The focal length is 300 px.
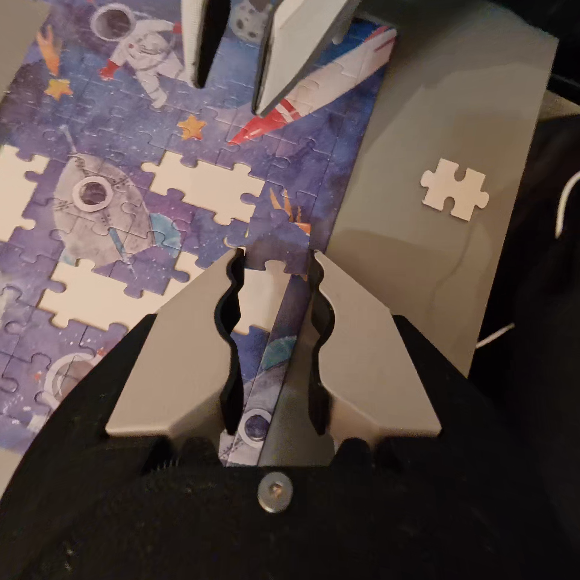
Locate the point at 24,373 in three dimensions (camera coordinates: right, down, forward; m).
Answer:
(-0.139, 0.043, 0.154)

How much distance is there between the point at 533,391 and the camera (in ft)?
0.473

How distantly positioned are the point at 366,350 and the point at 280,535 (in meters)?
0.048

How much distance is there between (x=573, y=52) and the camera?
0.641ft

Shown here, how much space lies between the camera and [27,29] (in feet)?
0.605

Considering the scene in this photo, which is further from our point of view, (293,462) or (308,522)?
(293,462)

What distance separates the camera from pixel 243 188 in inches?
6.83

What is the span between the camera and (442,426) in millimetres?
66

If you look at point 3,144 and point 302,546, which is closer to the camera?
point 302,546

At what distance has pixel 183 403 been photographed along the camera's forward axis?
0.223 ft

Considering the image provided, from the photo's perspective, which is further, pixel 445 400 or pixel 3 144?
pixel 3 144

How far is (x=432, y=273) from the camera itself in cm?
17.0

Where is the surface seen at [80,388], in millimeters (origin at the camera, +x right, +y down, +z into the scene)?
(-50, 23, 70)

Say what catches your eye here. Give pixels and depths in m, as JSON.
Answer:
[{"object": "space-themed jigsaw puzzle", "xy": [138, 143], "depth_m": 0.175}, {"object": "grey table", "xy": [439, 112], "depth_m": 0.184}]

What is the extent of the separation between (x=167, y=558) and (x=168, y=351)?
0.046 m

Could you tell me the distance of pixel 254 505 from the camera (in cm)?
4.9

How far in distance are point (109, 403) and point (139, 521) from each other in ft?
0.095

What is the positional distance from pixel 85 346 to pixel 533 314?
229 millimetres
